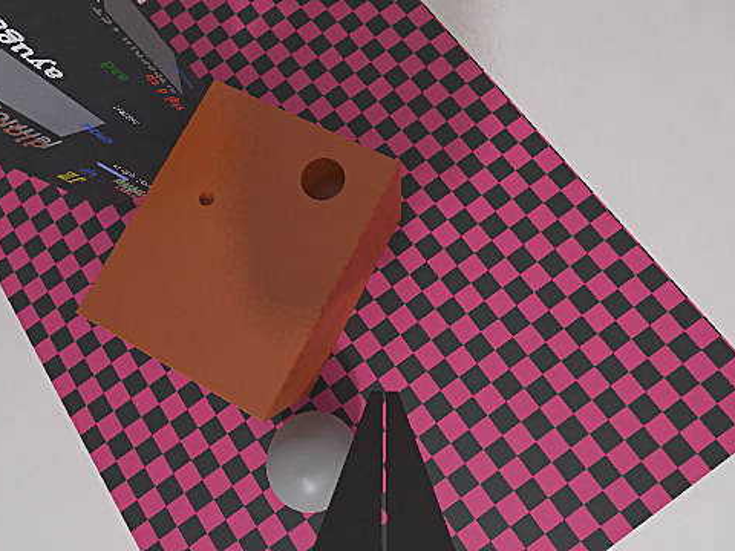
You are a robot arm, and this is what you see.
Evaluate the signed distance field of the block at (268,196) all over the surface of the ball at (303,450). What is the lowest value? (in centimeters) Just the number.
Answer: 0.6
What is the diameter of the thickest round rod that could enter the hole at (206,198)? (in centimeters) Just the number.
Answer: 0.6
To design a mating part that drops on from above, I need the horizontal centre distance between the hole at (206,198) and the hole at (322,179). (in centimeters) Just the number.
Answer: 4.3
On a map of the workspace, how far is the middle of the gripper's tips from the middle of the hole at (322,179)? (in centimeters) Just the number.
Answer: 8.2
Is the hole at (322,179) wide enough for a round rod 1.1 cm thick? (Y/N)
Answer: Y
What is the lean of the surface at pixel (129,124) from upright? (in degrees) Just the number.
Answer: 0
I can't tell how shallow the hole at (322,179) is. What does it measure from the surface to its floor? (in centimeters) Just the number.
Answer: 1.5
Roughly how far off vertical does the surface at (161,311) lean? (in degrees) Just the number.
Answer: 90
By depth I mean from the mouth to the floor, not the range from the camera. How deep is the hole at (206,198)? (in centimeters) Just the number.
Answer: 0.4
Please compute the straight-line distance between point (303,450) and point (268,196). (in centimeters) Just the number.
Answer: 9.9
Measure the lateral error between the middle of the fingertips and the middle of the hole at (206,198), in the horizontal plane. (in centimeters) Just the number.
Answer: 9.7
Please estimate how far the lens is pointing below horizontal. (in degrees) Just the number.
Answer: 80
